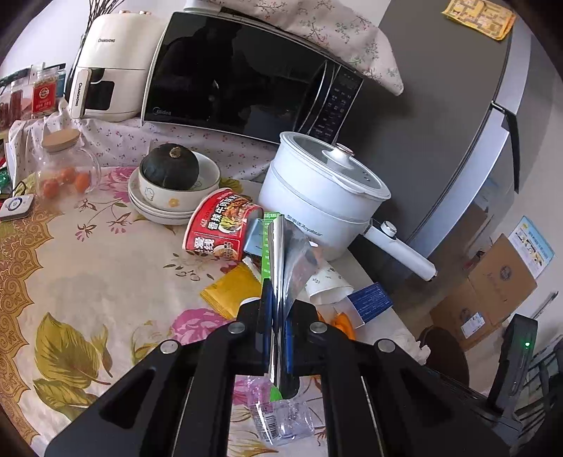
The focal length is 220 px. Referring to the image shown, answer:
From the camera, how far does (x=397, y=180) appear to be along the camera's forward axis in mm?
519

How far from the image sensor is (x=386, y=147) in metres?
0.55

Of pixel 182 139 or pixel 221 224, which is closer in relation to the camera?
pixel 221 224

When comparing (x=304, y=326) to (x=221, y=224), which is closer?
(x=304, y=326)

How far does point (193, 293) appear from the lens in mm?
273

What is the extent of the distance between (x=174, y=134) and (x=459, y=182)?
66.1 centimetres

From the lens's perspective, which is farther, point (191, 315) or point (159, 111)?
point (159, 111)

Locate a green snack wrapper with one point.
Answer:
(282, 260)

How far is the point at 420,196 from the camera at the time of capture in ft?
1.50

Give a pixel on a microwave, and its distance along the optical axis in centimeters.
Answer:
(246, 77), 35.3 centimeters

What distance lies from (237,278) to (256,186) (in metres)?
0.31

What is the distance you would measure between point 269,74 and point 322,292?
435 mm

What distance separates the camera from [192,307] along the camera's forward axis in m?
0.26

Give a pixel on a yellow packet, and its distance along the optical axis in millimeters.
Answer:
(232, 291), 287 millimeters

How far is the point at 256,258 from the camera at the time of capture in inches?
13.25

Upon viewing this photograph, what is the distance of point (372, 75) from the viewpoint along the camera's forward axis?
36.3 cm

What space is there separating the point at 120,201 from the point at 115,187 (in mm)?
52

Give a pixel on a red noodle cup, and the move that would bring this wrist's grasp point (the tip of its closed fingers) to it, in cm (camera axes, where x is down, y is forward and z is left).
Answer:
(221, 229), offset (-4.0, 16.7, 7.7)

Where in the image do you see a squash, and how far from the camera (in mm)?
(172, 176), 305 mm

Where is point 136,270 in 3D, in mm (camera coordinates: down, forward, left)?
(54, 257, 199)

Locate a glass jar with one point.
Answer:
(63,165)

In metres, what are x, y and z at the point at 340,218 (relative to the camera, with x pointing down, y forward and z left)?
(-0.023, 0.339, -0.102)

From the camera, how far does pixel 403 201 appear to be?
0.50 metres
